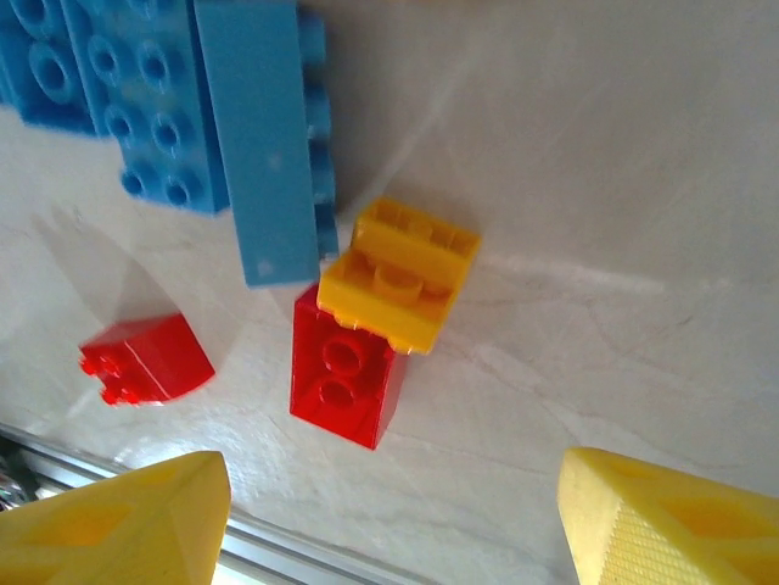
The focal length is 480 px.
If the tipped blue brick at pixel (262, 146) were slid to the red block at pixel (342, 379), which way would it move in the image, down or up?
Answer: Down
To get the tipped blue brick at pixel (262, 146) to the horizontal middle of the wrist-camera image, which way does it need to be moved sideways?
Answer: Right
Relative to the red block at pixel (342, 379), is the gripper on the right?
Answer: Yes
